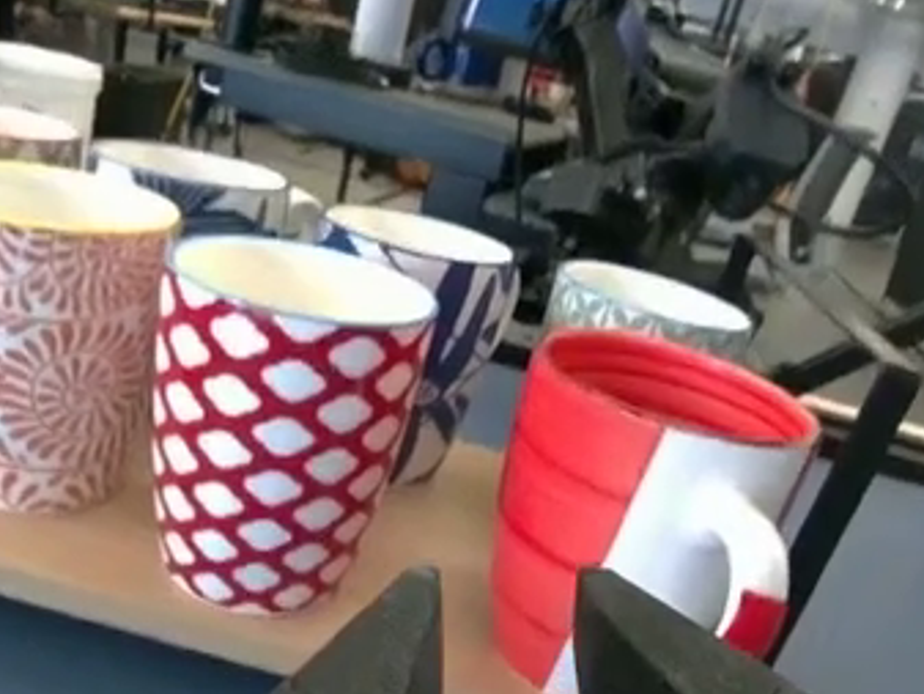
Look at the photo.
The red mug @ [642, 508] sits on which side of the fingers, left or right?
Answer:
right
What's the forward offset of the red mug @ [642, 508] from the fingertips along the tool axis, in m?
Answer:
0.121 m
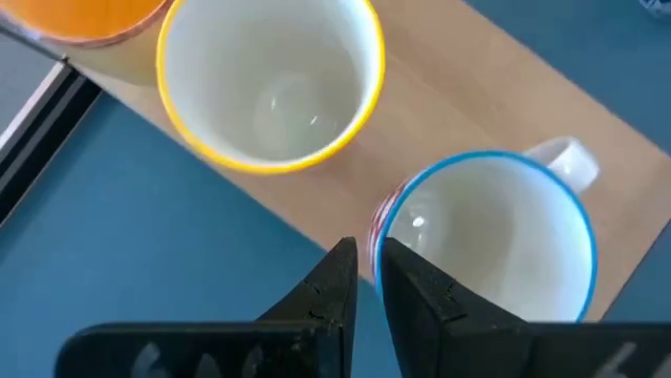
The handle @ [567, 163] sits on which side of the fingers, left or right?
Answer:
right
What's the forward offset of the handle @ [567, 163] from the fingertips along the tool axis, in m?
Answer:
0.042 m
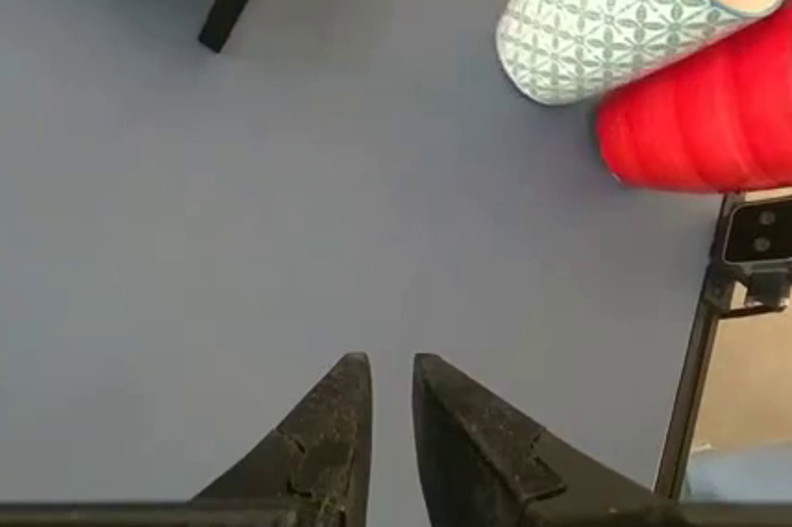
The stand @ [768, 239] sits on which side of the fingers, left or right?
Answer:
right
What's the forward offset of the stand @ [768, 239] from the fingertips along the tool axis, in m?
Answer:
0.233 m
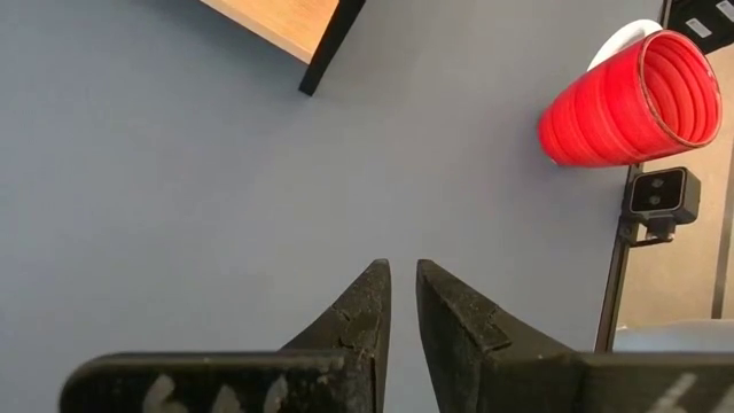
The red mug @ [631, 101] sits on which side of the fingers, left or right?
Answer:
right
What's the forward offset of the red mug @ [631, 101] from the fingertips along the tool axis, in m?
Answer:
0.160 m
